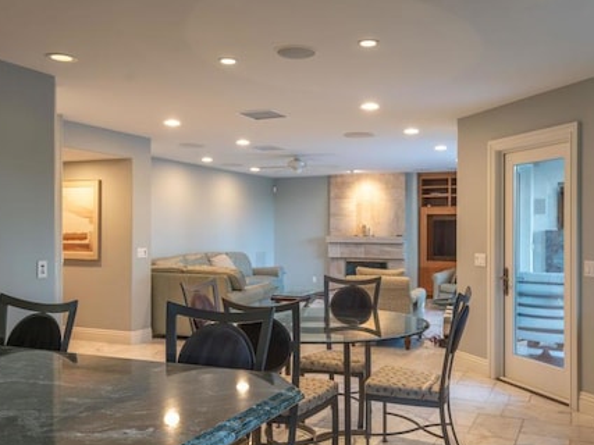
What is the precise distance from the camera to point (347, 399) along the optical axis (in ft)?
11.2

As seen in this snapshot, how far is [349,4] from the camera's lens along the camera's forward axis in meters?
2.92

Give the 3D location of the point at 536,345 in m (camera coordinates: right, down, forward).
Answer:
(2.02, 1.04, 4.95)

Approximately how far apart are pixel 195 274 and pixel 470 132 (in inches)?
138

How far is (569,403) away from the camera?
4446mm

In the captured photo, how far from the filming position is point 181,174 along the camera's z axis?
928cm

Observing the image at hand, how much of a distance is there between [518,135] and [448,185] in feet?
20.8

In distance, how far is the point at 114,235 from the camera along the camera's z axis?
6876 millimetres

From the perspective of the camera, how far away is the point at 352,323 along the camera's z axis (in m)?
3.73

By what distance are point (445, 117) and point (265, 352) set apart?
426 cm

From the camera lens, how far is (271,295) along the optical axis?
26.3 ft

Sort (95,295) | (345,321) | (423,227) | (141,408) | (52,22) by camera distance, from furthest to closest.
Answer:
(423,227), (95,295), (345,321), (52,22), (141,408)

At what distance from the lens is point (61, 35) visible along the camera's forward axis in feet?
11.1

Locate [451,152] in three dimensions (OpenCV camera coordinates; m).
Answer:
(2.17, -0.98, 8.34)

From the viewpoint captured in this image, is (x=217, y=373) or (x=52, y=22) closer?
(x=217, y=373)

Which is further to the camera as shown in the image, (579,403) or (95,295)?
(95,295)

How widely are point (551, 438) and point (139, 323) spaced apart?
15.4 ft

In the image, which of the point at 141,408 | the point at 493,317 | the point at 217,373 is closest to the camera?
the point at 141,408

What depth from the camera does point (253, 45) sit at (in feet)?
11.6

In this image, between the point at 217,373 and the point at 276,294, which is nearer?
the point at 217,373

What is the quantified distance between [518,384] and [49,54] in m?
4.44

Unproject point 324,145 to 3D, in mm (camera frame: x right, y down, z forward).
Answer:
(359, -993, 7669)

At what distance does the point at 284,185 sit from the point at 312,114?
6579 mm
